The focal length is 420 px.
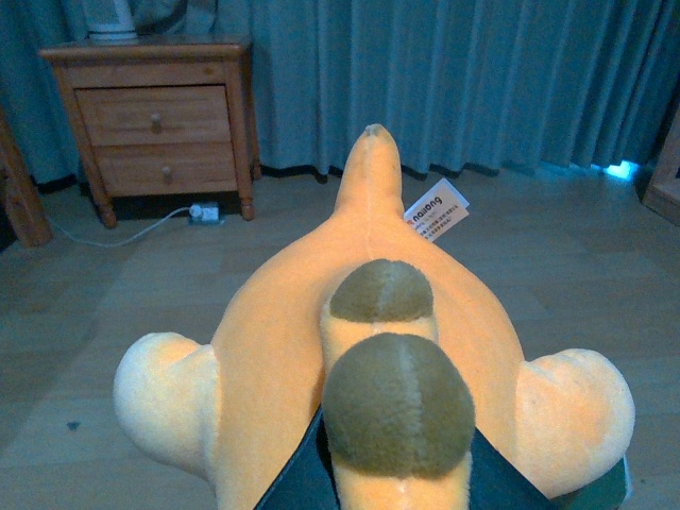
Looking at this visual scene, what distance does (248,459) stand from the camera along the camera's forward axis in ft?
0.379

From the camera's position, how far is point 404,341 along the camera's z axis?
68 mm

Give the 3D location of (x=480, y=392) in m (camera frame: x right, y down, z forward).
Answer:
(0.043, 0.041, 0.129)

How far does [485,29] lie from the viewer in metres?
1.354

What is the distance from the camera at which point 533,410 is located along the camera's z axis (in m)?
0.137

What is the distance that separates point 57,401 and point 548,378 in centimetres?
86.3

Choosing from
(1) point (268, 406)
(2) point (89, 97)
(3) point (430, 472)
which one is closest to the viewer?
(3) point (430, 472)

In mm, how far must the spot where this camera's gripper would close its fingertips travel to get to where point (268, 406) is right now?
36

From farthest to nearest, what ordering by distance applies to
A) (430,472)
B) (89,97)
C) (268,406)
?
(89,97)
(268,406)
(430,472)

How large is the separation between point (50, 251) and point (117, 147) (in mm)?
349

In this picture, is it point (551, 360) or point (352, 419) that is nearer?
point (352, 419)

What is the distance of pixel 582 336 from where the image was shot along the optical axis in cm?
87.7

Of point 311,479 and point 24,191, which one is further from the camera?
point 24,191

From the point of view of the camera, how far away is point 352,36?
1.353m

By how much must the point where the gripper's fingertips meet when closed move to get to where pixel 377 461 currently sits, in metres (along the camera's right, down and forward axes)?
(-0.003, 0.006, -0.041)

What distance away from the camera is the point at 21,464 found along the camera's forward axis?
2.130 feet

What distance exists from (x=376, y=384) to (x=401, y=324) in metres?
0.014

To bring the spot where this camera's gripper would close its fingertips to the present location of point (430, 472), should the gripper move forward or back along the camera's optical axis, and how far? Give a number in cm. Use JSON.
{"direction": "back", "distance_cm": 4.0}

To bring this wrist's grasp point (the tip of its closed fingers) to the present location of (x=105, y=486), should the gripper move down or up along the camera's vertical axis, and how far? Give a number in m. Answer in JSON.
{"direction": "down", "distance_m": 0.316}

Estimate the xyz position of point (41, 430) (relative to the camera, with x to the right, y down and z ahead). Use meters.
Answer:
(-0.499, 0.288, 0.700)

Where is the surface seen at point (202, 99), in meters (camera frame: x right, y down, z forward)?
(-0.389, -0.451, 1.186)

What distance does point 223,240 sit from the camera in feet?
4.006

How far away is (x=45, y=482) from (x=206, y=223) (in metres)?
0.812

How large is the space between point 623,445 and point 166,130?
129.9cm

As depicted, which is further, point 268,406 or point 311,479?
point 268,406

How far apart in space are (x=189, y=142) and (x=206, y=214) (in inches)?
8.42

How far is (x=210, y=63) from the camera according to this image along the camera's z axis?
1143 millimetres
